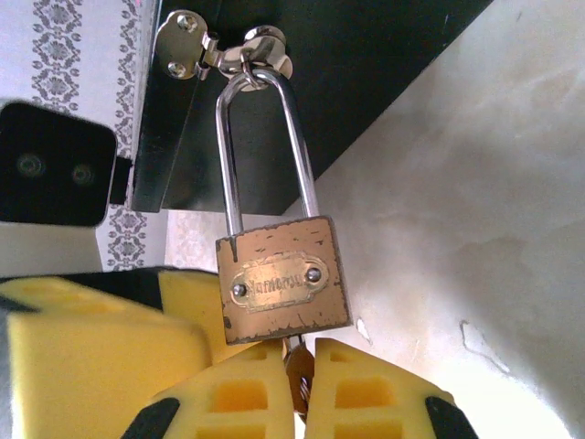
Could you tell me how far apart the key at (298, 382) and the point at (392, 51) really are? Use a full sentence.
The actual distance between the key at (298, 382) and the point at (392, 51) is close to 0.100m.

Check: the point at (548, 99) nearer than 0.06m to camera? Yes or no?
No.

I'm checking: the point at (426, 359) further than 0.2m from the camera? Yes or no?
No.

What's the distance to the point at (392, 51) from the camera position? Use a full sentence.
The distance between the camera and the point at (392, 51) comes out to 0.112m.

